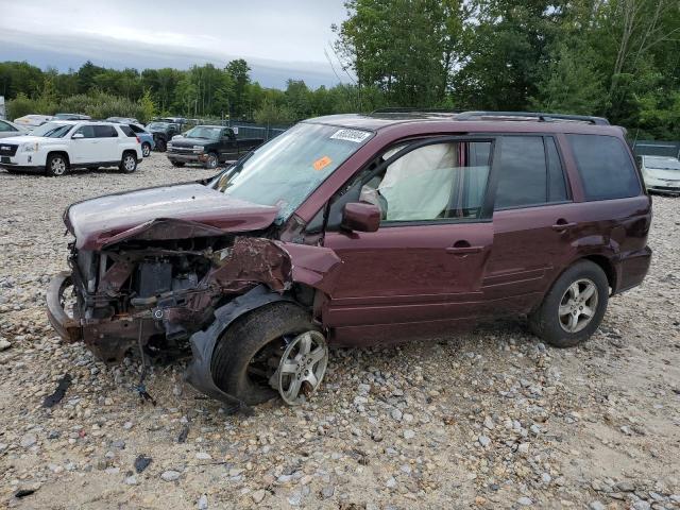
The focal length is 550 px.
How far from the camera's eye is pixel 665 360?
4805 millimetres

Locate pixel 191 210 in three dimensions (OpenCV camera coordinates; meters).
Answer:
(-0.93, -0.28, 3.46)

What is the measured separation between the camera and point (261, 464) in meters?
3.06

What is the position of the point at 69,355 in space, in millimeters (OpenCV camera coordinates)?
(-2030, 754, 4121)

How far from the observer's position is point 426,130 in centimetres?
382

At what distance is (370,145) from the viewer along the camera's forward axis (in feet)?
12.0

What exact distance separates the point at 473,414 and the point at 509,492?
0.77 metres

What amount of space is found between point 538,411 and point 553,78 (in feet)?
106

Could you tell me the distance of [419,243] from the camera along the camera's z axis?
3.68 metres

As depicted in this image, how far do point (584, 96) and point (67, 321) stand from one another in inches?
1371

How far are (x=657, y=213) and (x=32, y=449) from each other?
15.9 m

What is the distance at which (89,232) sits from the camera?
3.14 m

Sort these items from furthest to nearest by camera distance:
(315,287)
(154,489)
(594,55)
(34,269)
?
(594,55), (34,269), (315,287), (154,489)

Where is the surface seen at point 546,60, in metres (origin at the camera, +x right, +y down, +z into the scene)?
(12.96, -12.23, 34.44)

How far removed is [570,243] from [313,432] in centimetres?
258

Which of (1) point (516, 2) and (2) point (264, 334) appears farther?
(1) point (516, 2)

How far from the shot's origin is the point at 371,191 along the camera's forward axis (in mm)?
3625

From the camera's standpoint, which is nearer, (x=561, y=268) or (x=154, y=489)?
(x=154, y=489)

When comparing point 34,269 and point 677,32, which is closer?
point 34,269

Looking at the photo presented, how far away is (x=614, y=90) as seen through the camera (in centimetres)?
3656

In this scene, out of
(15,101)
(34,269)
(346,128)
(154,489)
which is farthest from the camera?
(15,101)

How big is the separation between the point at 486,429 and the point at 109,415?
7.83 feet

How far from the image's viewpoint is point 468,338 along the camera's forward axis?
489 cm
